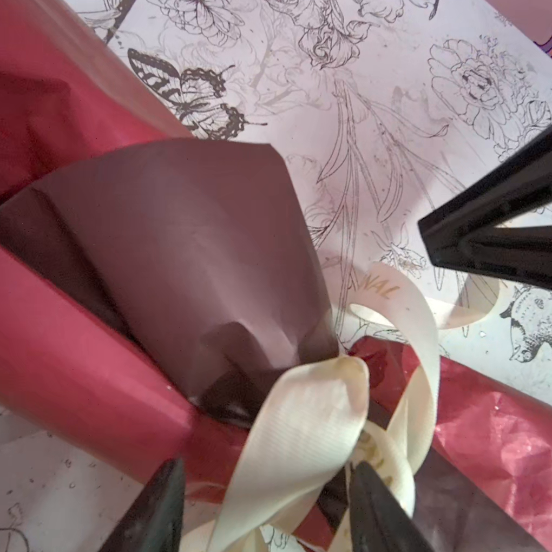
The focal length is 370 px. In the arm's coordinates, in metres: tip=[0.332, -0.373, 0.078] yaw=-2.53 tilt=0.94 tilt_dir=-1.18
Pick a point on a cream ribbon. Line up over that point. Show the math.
Cream ribbon: at (283, 488)
Going straight down, the gripper lands at: (262, 486)
Offset right in the picture ~ 0.006 m
Offset up in the picture ~ 0.000 m
Picture right, in the arm's axes = (cos(yaw), sin(yaw)) = (cos(-2.53), sin(-2.53)) = (-0.819, -0.574)
Picture up, in the arm's axes = (-sin(yaw), cos(yaw)) = (0.574, -0.819)
Move = offset right * picture right + offset up * picture up = 0.006 * (-0.819, -0.574) + 0.000 * (0.574, -0.819) = (-0.005, -0.003) m
New position = tip + move = (0.332, -0.373) + (-0.005, -0.003) = (0.327, -0.376) m
Distance to move = sqrt((-0.005)**2 + (-0.003)**2) = 0.006 m
Lined up before moving (within 0.02 m)? 0.006 < 0.02, so yes
